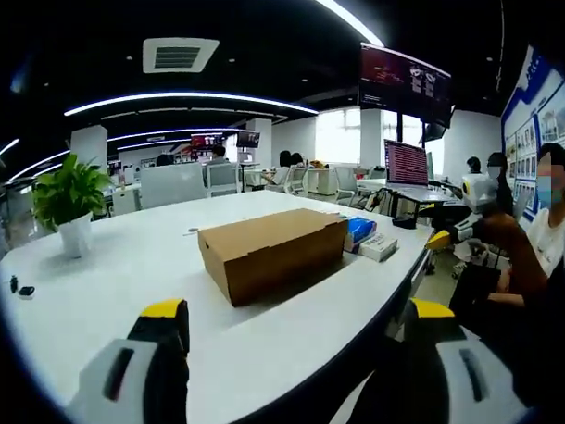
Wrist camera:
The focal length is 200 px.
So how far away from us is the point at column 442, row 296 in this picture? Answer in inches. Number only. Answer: 45.8
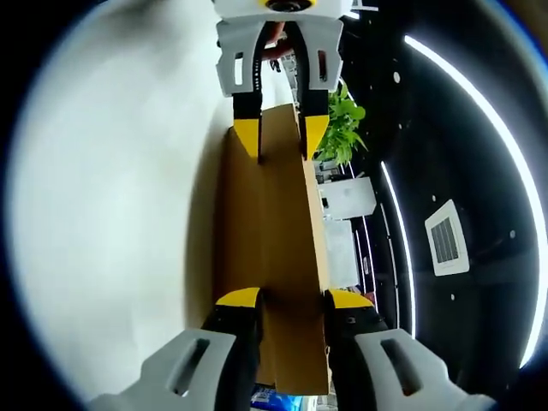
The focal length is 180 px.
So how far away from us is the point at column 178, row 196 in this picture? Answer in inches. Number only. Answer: 5.0
